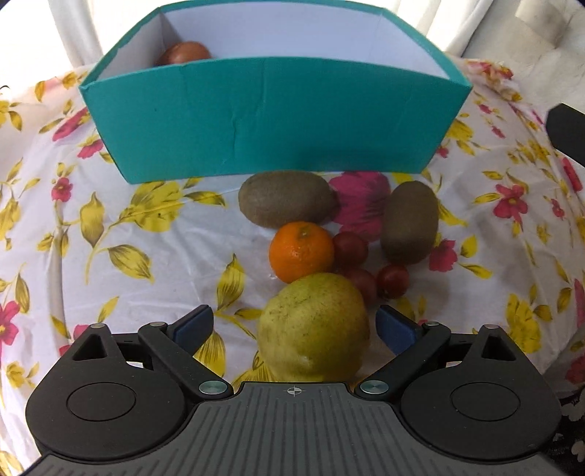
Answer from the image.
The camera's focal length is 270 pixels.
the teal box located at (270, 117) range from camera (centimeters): 17.3
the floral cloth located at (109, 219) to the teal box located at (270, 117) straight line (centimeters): 15.8
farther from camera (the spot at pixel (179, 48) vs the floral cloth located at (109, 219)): spot at pixel (179, 48)
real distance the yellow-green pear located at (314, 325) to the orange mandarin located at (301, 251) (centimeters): 6.4
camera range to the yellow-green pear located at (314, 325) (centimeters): 10.5
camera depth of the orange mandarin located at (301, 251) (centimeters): 16.3
